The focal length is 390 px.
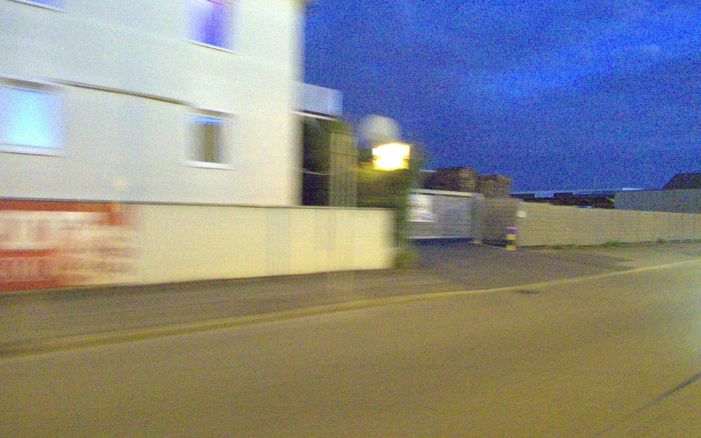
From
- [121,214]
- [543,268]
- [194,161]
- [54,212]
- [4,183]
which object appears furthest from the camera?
[543,268]

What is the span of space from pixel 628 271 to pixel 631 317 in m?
7.89

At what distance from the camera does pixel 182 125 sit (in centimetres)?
970

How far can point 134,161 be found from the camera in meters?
9.15

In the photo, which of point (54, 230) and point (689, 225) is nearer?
point (54, 230)

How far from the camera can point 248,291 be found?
7.67 m

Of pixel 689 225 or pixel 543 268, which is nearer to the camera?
pixel 543 268

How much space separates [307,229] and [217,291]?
2.48 meters

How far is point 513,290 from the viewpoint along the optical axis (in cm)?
919

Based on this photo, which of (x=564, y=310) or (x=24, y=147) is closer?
(x=564, y=310)

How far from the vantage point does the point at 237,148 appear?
1045 centimetres

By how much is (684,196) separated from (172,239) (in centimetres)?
6810

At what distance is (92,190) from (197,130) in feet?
9.27

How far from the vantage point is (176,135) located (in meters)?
9.63

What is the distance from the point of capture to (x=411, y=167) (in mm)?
10463

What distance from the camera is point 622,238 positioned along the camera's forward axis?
2280cm

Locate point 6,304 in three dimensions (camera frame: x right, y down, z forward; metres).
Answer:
(-5.29, 1.27, 6.00)

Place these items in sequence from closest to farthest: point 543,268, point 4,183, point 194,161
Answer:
point 4,183, point 194,161, point 543,268

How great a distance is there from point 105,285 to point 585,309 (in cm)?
863

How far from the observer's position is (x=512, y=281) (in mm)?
10185

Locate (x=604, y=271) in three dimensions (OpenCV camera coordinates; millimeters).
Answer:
(8223, 1639, 12355)

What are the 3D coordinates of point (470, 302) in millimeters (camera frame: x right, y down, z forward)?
(2370, 1588, 7603)

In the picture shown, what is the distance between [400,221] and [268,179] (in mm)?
3880
